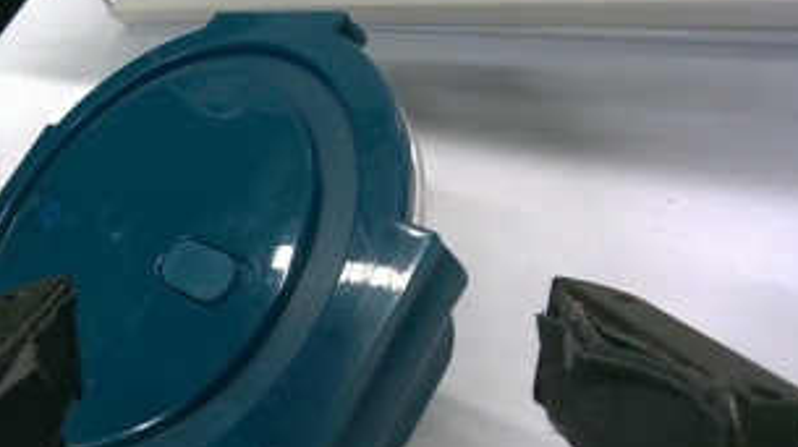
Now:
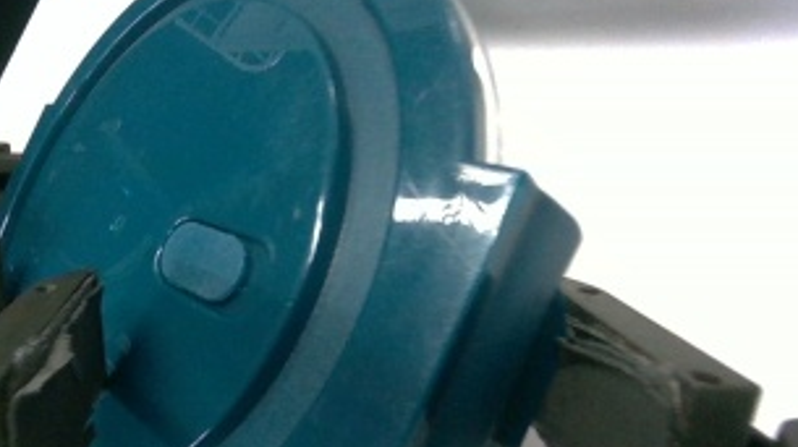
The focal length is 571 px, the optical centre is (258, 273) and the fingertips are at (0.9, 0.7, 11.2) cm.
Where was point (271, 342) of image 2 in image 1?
[248, 333]
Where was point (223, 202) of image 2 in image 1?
[218, 227]
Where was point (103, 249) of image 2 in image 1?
[104, 255]
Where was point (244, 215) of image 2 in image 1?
[235, 239]
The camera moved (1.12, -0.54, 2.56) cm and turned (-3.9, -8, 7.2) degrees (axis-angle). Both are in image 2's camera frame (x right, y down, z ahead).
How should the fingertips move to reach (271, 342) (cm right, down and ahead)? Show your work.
Same point in image 1: (248, 333)
Lens distortion: small
Without the rotation = (248, 333) rotated by (3.9, 8, -7.2) degrees = (333, 290)
Disparity in x = 333 - 271 = 62 px
Pixels from centre = 333 - 258 = 75 px
Depth = (focal length * move right - pixels from centre * move ahead) / disparity = (571 * 1.12 - 75 * 2.56) / 62 = (639.52 - 192) / 62 = 447.52 / 62 = 7.2 cm
Right of the camera = (x - centre x) * depth / focal length = (271 - 258) * 7.2 / 571 = 0.2 cm
Down from the camera = (y - centre y) * depth / focal length = (342 - 273) * 7.2 / 571 = 0.9 cm
Offset = (right, down, depth) - fingertips = (0.2, 0.9, 7.2) - (0.9, 0.7, 11.2) = (-0.7, 0.2, -4.0) cm
Between the fingers? maybe
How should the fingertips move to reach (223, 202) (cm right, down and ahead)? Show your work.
Same point in image 1: (218, 227)
Lens distortion: small
Without the rotation = (218, 227) rotated by (3.9, 8, -7.2) degrees = (290, 188)
Disparity in x = 290 - 223 = 67 px
Pixels from centre = 290 - 258 = 32 px
Depth = (focal length * move right - pixels from centre * move ahead) / disparity = (571 * 1.12 - 32 * 2.56) / 67 = (639.52 - 81.92) / 67 = 557.6 / 67 = 8.3 cm
Right of the camera = (x - centre x) * depth / focal length = (223 - 258) * 8.3 / 571 = -0.5 cm
Down from the camera = (y - centre y) * depth / focal length = (202 - 273) * 8.3 / 571 = -1.0 cm
Offset = (right, down, depth) - fingertips = (-0.5, -1.0, 8.3) - (0.9, 0.7, 11.2) = (-1.4, -1.7, -2.9) cm
Between the fingers? no
